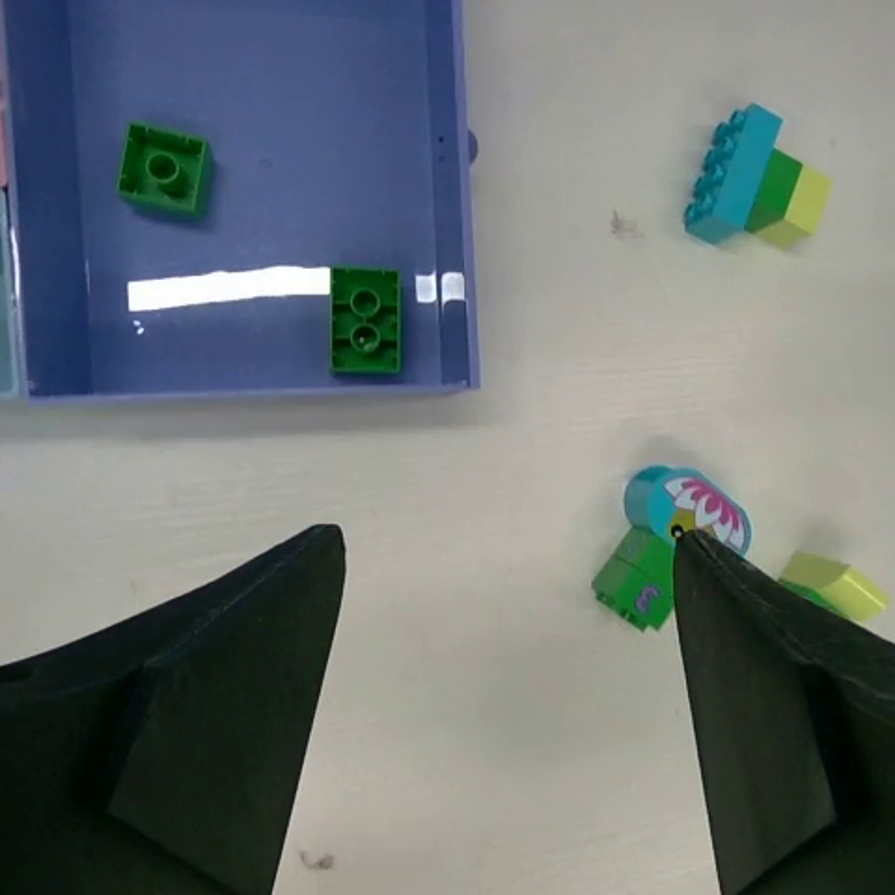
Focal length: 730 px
Operator: The big blue tray seen at [327, 103]: how far in front of the fingers, along the direction the hand points? (Unit: metres) A rough figure will do. Answer in JSON.
Robot: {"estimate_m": 0.27}
Operator: Report fingertip-to-small green brick seen at [774, 194] range. (Unit: metres) A rough figure will do. Answer in JSON.
Robot: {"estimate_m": 0.30}
Operator: Give the lateral move that would center the gripper on the big blue tray seen at [327, 103]. (Unit: metres) A rough figure will do. Answer in JSON. Count right as positive.
Robot: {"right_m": -0.09}
